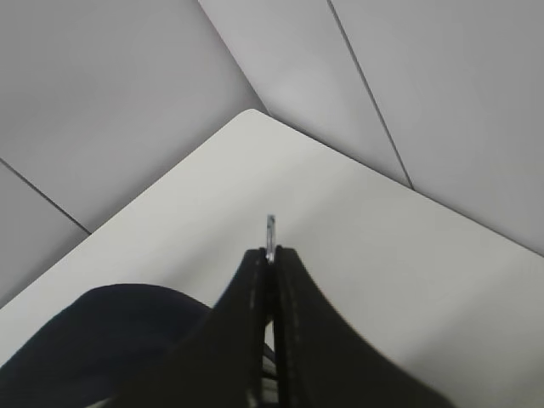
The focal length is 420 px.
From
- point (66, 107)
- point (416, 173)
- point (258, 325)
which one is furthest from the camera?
point (66, 107)

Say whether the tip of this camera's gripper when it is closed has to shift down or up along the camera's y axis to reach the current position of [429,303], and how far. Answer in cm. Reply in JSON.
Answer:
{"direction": "down", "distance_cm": 6.0}

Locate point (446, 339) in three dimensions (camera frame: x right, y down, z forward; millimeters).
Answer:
(119, 104, 290)

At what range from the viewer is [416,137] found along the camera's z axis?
1.075 feet

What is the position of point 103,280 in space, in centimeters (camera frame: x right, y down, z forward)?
(-23.6, 12.7, 58.1)

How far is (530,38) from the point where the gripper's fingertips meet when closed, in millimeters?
154

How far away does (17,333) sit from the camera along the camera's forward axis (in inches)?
23.52

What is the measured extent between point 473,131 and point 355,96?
0.424 ft

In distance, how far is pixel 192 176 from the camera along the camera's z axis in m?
0.659

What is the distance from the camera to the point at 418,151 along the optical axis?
342mm

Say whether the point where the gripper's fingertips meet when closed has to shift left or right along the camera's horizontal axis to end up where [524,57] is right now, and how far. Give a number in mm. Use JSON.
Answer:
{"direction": "right", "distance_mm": 114}

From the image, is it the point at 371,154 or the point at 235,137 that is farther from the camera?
the point at 235,137

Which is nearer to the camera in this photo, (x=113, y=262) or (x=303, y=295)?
(x=303, y=295)

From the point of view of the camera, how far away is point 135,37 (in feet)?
2.073

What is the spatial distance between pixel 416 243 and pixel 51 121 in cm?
54.9

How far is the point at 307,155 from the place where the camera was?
535 millimetres

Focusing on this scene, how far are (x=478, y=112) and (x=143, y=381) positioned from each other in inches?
9.43

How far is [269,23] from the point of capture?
17.04 inches

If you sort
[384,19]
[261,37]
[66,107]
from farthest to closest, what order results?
[66,107] > [261,37] > [384,19]

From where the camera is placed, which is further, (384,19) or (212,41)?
(212,41)

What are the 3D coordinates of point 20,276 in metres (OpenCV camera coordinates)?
(-0.422, 0.147, 0.702)

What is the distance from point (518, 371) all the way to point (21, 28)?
666 mm

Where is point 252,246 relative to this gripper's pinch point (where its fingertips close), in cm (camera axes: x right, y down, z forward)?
(-2.3, 4.0, 34.3)

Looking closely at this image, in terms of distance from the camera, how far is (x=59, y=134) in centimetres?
64.1

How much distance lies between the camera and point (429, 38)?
9.24 inches

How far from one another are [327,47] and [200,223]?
0.299 meters

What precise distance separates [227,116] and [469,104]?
0.544 m
